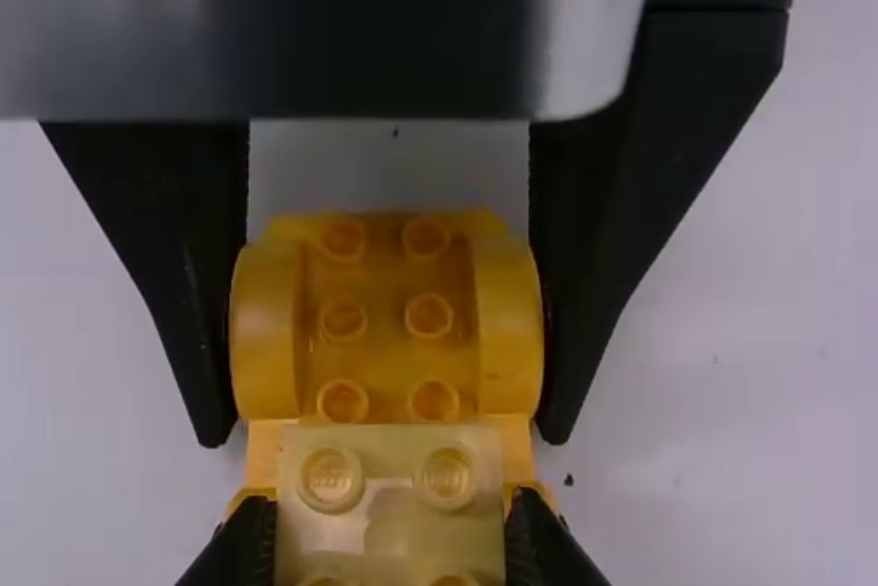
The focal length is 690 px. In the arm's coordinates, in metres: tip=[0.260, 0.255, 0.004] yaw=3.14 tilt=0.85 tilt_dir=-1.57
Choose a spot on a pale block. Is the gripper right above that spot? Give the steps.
Pale block: pixel (390, 555)
Where the gripper would land: (387, 534)
Offset right in the picture ≈ 0.000 m
Offset up in the picture ≈ -0.003 m
Picture right, in the arm's axes = (cos(yaw), sin(yaw)) = (cos(3.14), sin(3.14)) = (-1.000, 0.002)
Picture up, in the arm's axes = (-sin(yaw), cos(yaw)) = (-0.002, -1.000)
Move = offset right × picture right + offset up × picture up = 0.000 × (-1.000, 0.002) + (-0.003) × (-0.002, -1.000) = (0.000, 0.003) m
New position = tip + move = (0.260, 0.255) + (0.000, 0.003) = (0.260, 0.258) m
Distance to move = √(0.000² + 0.003²) = 0.003 m
Lined up (within 0.02 m)? 0.003 < 0.02, so yes
